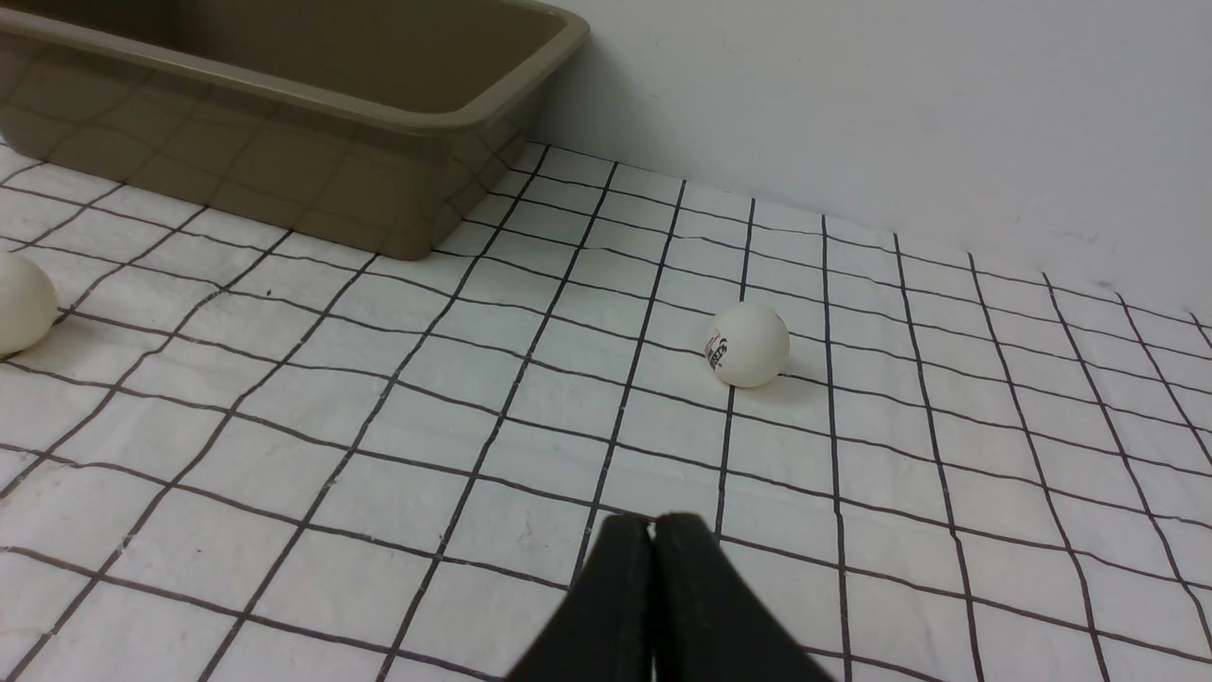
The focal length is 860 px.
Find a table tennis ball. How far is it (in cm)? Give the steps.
Pixel: (746, 351)
Edges: (738, 386), (759, 305)
Span in pixels = sqrt((759 - 738)^2 + (386 - 305)^2) = 84 px
Actual span ≈ 3.9 cm
Distance from the camera = focal length * actual span / span in pixels = 860 * 3.9 / 84 = 39.9 cm
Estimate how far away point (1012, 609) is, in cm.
32.2
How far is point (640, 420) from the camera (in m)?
0.373
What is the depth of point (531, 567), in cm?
29.8
